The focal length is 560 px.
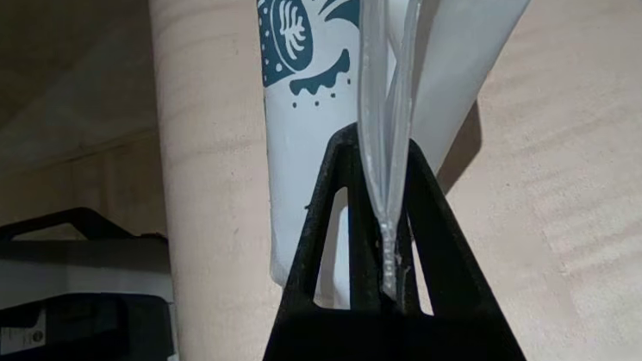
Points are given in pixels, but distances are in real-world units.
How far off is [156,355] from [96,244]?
16.7cm

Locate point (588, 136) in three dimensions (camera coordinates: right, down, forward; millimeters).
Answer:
(97, -16, 199)

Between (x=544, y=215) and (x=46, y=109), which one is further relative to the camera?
(x=46, y=109)

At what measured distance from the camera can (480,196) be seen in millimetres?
193

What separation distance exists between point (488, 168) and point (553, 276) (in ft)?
0.140

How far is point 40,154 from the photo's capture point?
3.755ft

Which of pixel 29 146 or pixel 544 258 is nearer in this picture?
pixel 544 258

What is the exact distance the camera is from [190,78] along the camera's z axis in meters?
0.228

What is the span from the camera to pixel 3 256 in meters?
0.757

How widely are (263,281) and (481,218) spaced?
0.077m

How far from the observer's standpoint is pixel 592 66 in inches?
8.35

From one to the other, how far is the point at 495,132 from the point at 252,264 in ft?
0.326

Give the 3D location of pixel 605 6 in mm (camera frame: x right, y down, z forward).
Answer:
(117, -72, 224)

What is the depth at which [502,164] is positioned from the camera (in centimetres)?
19.8

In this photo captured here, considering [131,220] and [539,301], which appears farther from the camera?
[131,220]

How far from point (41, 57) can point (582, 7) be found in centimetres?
130.3

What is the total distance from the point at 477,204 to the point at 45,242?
2.373 feet

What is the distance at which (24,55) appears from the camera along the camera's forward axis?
1276 millimetres

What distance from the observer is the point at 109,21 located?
4.212 feet

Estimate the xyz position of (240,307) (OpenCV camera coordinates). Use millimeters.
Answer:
(-27, 42, 184)

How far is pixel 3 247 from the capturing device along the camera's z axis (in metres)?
0.769
